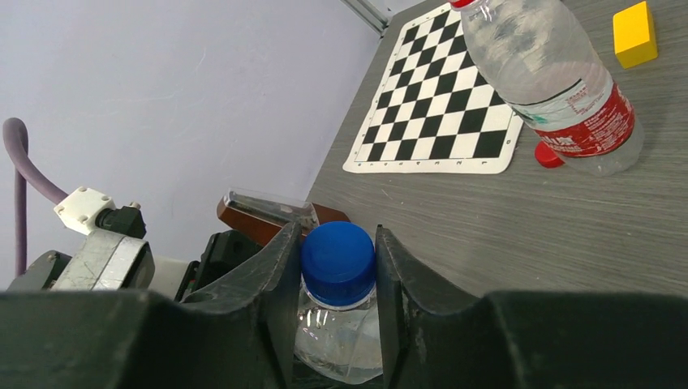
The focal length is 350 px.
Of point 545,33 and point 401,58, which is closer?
point 545,33

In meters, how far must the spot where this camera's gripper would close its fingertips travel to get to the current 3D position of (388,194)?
0.392

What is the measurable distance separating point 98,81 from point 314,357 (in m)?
0.655

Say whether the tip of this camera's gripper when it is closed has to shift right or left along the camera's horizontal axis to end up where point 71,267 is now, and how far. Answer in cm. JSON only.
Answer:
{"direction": "left", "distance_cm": 11.0}

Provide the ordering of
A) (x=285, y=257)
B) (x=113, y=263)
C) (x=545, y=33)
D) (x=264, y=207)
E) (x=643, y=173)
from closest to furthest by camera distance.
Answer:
(x=285, y=257) → (x=113, y=263) → (x=545, y=33) → (x=643, y=173) → (x=264, y=207)

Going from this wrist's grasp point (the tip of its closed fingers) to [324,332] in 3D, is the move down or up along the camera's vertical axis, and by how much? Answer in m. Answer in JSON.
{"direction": "down", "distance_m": 0.047}

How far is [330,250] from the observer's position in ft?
0.438

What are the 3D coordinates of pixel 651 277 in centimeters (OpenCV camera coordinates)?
(22.3, 6.0, 25.3)

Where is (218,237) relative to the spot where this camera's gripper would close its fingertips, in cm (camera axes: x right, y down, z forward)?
(-7.3, 0.8, 5.9)

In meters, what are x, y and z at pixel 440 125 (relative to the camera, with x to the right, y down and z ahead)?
(0.136, -0.102, 0.505)

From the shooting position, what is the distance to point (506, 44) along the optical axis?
0.701ft

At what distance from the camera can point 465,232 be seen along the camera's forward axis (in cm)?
39.7

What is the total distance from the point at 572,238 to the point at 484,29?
20.2 cm

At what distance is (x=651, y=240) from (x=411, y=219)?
255 millimetres

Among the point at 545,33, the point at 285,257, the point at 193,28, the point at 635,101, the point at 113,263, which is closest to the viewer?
the point at 285,257

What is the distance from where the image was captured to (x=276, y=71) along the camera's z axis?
0.749m

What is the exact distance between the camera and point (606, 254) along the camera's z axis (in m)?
0.280

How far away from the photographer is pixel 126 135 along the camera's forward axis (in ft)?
2.070

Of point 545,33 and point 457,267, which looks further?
point 457,267

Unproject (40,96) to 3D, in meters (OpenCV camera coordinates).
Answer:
(-0.497, -0.162, 0.564)

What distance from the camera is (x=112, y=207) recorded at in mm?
177

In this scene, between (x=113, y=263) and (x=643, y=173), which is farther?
(x=643, y=173)

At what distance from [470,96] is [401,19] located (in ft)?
1.195

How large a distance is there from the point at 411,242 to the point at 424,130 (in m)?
0.178

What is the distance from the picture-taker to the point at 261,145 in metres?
0.754

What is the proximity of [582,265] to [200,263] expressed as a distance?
29.6cm

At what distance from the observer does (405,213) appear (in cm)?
48.7
